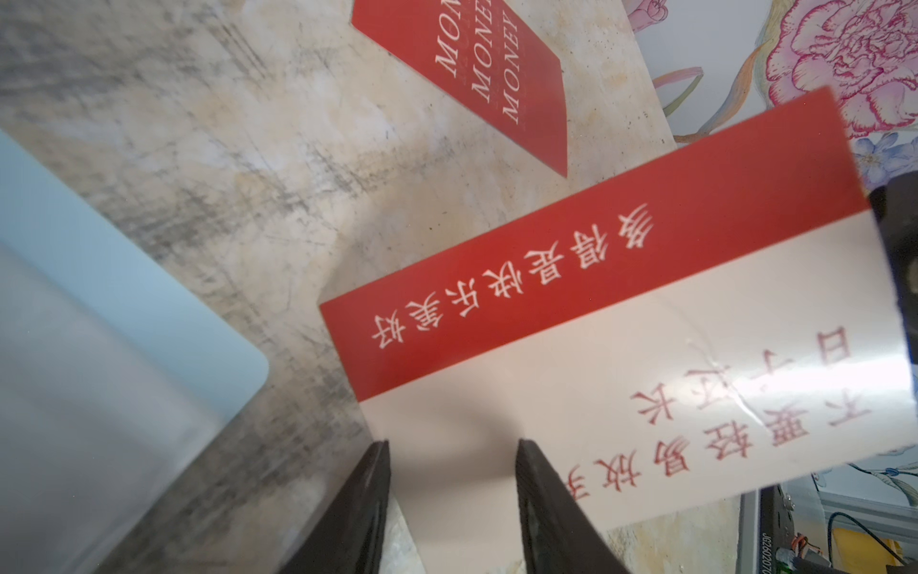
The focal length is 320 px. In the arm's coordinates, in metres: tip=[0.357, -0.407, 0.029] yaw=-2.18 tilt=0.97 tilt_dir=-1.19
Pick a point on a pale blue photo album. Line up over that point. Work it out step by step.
Pale blue photo album: pixel (98, 278)
Going straight down, the gripper lands at: (455, 461)
Error right in the image ≈ -0.085 m
Error up in the image ≈ 0.041 m
Image right, in the arm's axes = (cos(yaw), sin(yaw)) = (cos(-2.18), sin(-2.18)) = (-0.572, -0.820)
Image up, in the arm's axes = (-sin(yaw), cos(yaw)) = (0.820, -0.572)
Move = error right × image right + error up × image up = -0.085 × (-0.572, -0.820) + 0.041 × (0.820, -0.572) = (0.082, 0.046) m
Target = tip + move = (0.357, -0.407) + (0.082, 0.046) = (0.439, -0.361) m
Distance to move = √(0.082² + 0.046²) = 0.094 m
Lined up before the move (within 0.02 m)? 0.094 ≥ 0.02, so no
